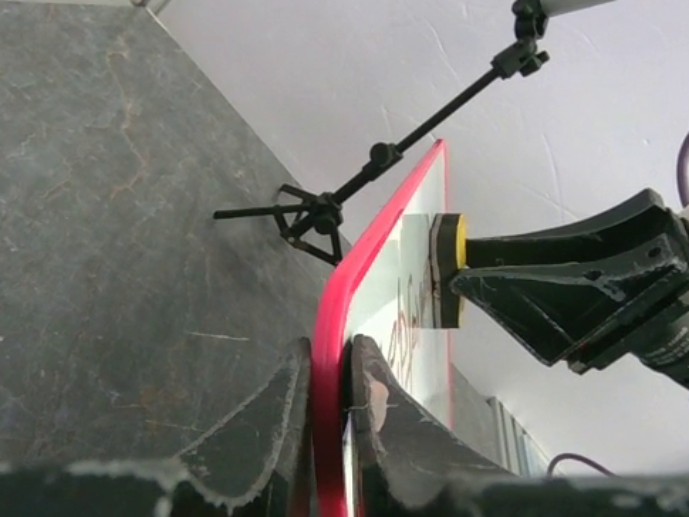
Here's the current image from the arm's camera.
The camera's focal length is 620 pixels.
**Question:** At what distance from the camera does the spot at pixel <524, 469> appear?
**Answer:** 82.2 cm

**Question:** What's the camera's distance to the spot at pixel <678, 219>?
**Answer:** 35.6 cm

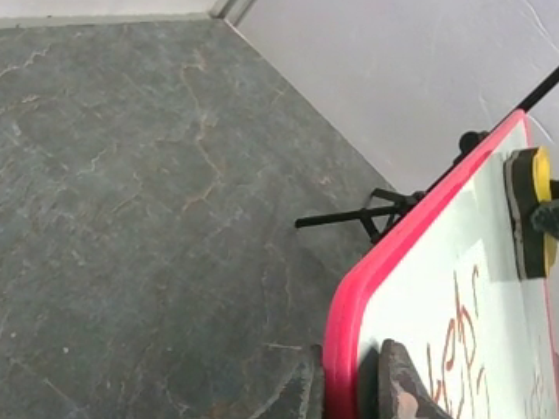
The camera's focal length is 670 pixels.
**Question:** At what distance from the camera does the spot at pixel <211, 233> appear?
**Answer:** 50.0 cm

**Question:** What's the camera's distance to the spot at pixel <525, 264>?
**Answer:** 35.0 cm

